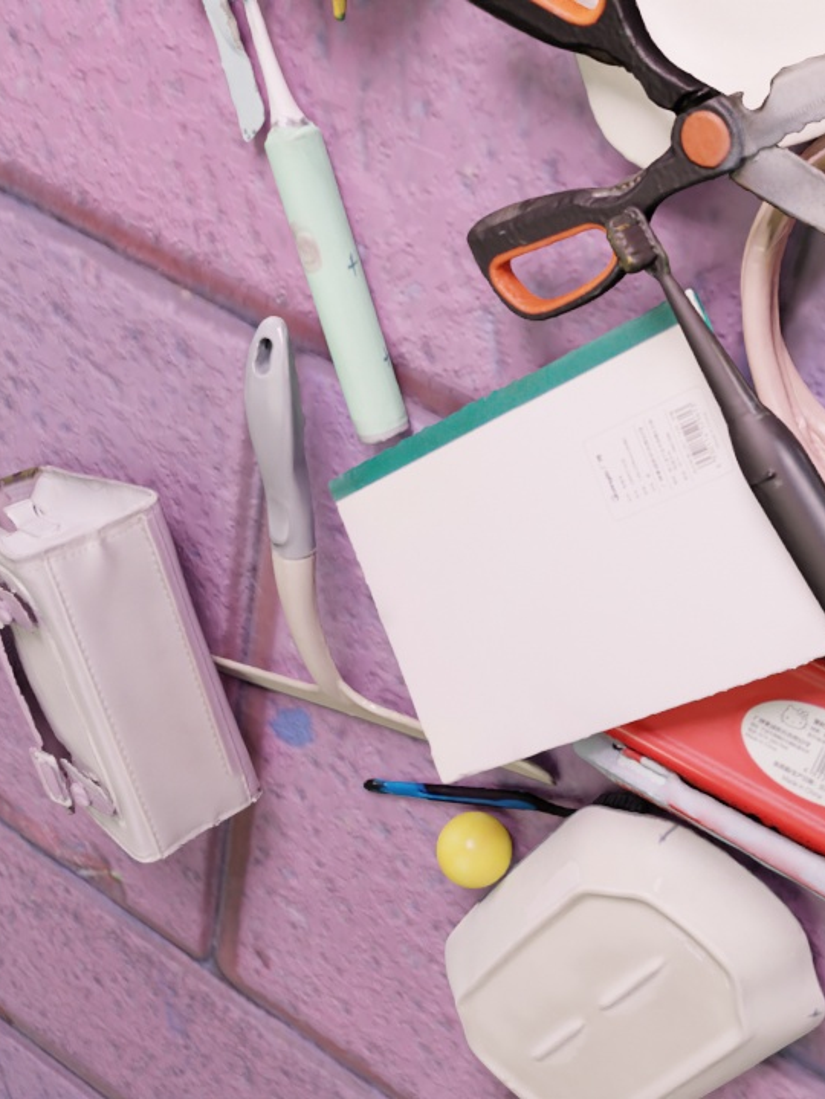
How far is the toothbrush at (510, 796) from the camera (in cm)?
74.5
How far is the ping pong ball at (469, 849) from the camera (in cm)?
74.8
